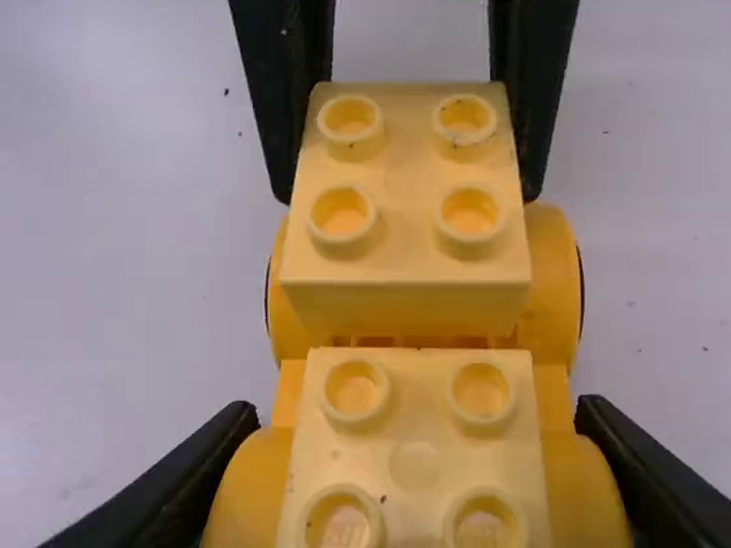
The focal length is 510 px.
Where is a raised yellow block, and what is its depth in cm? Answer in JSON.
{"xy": [407, 184], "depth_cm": 7.0}
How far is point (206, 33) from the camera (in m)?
0.193
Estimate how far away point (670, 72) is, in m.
0.167
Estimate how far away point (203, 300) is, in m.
0.123
